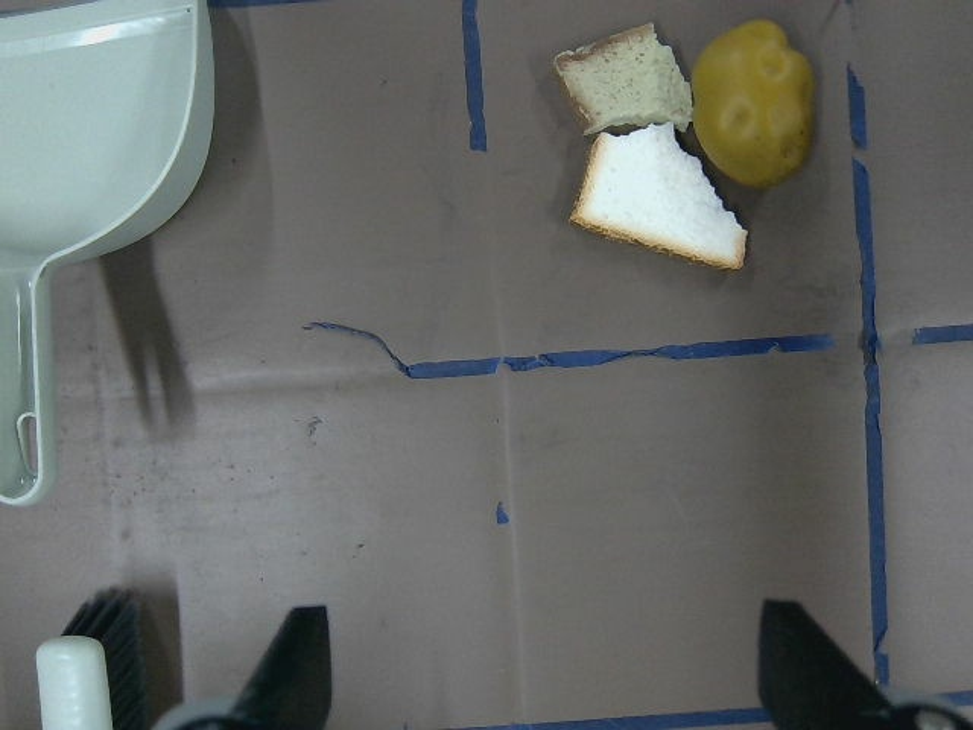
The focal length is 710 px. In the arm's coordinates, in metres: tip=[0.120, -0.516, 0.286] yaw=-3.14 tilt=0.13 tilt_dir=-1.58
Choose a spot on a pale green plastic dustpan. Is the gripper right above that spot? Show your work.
Pale green plastic dustpan: at (107, 79)
Spot straight below the gripper: (510, 464)
Offset right in the image: about -0.245 m
Offset up in the image: about 0.243 m
Image right, in the arm's axes = (cos(yaw), sin(yaw)) = (cos(-3.14), sin(-3.14)) = (-1.000, -0.002)
Image up, in the arm's axes = (-sin(yaw), cos(yaw)) = (0.002, -1.000)
Move = offset right * image right + offset up * image up = -0.245 * (-1.000, -0.002) + 0.243 * (0.002, -1.000) = (0.245, -0.243) m
New position = tip + move = (0.120, -0.516) + (0.245, -0.243) = (0.365, -0.759) m
Length of the move = sqrt(0.245^2 + (-0.243)^2) = 0.345 m
Lined up (within 0.02 m)? 0.345 >= 0.02, so no
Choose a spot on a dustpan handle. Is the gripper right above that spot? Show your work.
Dustpan handle: at (25, 295)
Spot straight below the gripper: (510, 464)
Offset right in the image: about -0.262 m
Offset up in the image: about 0.103 m
Image right, in the arm's axes = (cos(yaw), sin(yaw)) = (cos(-3.14), sin(-3.14)) = (-1.000, -0.002)
Image up, in the arm's axes = (-sin(yaw), cos(yaw)) = (0.002, -1.000)
Move = offset right * image right + offset up * image up = -0.262 * (-1.000, -0.002) + 0.103 * (0.002, -1.000) = (0.262, -0.102) m
New position = tip + move = (0.120, -0.516) + (0.262, -0.102) = (0.382, -0.618) m
Length of the move = sqrt(0.262^2 + (-0.102)^2) = 0.281 m
Lined up (within 0.02 m)? 0.281 >= 0.02, so no
